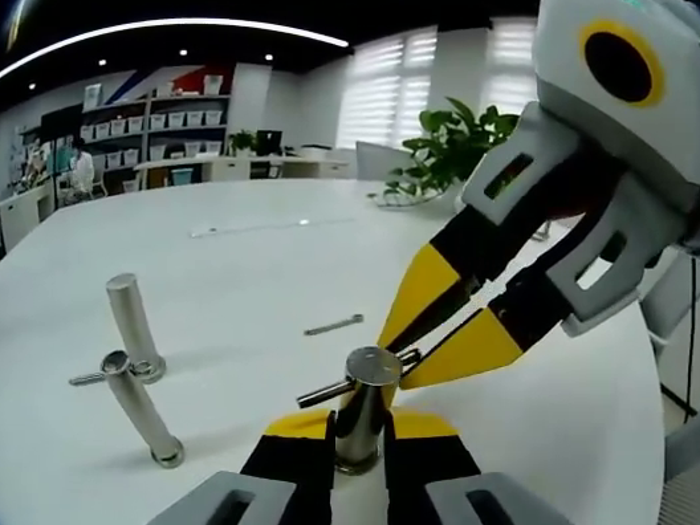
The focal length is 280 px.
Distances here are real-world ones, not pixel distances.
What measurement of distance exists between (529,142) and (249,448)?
0.19 m

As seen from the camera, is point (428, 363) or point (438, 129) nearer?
point (428, 363)

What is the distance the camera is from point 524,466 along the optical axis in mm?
103

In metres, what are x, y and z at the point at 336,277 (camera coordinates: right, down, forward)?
(-0.015, 0.016, 0.296)

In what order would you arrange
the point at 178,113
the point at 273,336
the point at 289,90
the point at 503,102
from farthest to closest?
the point at 289,90, the point at 178,113, the point at 503,102, the point at 273,336

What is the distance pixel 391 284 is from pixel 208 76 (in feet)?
17.45

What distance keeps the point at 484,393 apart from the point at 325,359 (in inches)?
4.42

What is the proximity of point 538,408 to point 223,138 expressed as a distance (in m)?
5.20

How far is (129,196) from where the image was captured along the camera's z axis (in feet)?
2.14

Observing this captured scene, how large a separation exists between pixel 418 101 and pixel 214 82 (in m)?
3.50

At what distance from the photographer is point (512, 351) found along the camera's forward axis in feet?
0.25

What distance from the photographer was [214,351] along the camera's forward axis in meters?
0.17

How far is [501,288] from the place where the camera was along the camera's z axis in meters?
0.33

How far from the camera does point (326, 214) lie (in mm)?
560

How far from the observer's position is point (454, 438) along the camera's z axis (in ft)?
0.24

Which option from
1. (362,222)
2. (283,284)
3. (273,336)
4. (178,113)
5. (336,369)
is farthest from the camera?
(178,113)

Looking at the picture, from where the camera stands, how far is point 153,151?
3.56 meters

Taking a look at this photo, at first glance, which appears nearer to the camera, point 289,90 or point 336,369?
point 336,369

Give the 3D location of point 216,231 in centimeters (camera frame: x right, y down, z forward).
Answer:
(-20.4, -5.1, 39.7)

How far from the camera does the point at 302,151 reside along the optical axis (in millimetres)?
3508

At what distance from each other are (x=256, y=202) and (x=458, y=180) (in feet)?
1.72

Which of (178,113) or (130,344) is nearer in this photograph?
(130,344)

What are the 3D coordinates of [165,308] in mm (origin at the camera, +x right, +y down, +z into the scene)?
(-160, 36, 203)
